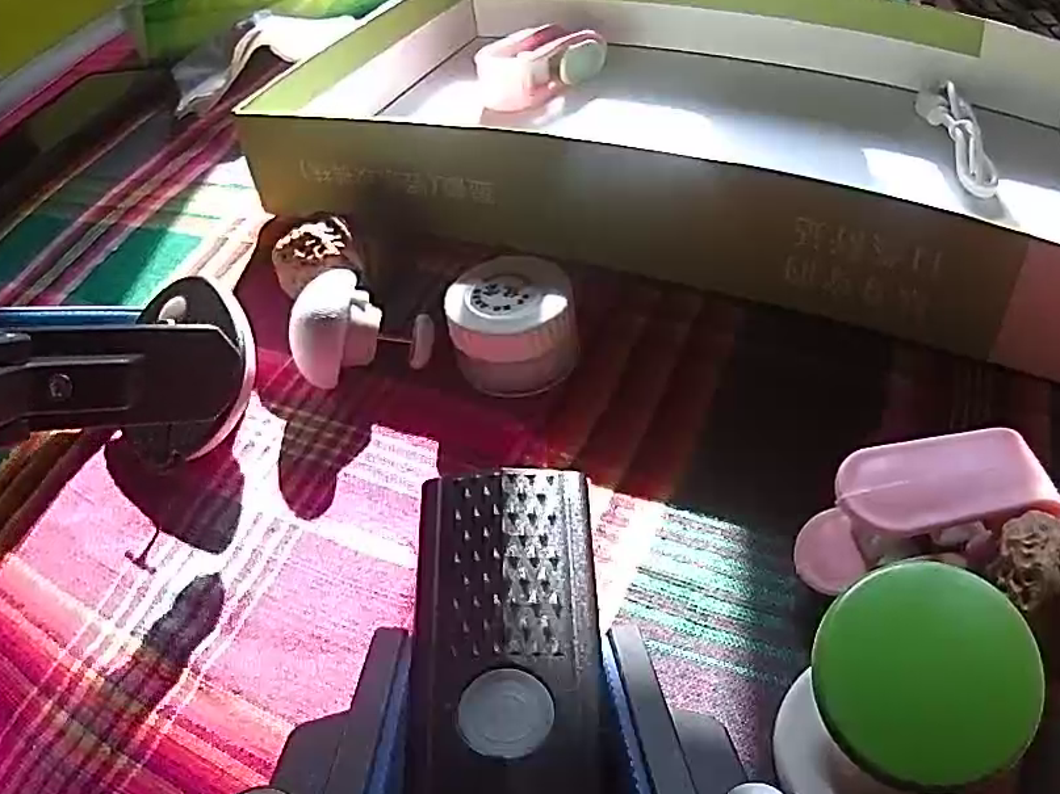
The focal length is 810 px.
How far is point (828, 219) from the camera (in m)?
0.153
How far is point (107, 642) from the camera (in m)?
0.144
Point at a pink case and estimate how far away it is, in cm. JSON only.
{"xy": [943, 480], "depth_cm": 11.6}
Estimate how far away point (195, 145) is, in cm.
28.7
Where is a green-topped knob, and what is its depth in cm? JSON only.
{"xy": [922, 672], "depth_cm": 9.0}
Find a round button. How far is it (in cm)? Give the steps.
Position in the image: (506, 711)
Opposite edges: (470, 748), (539, 680)
Size in the image = √((539 - 470)² + (748 - 680)²) = 97 px
Physical size ≈ 1.3 cm
Distance = focal length · physical size / size in the image = 810 · 1.3 / 97 = 10.9 cm
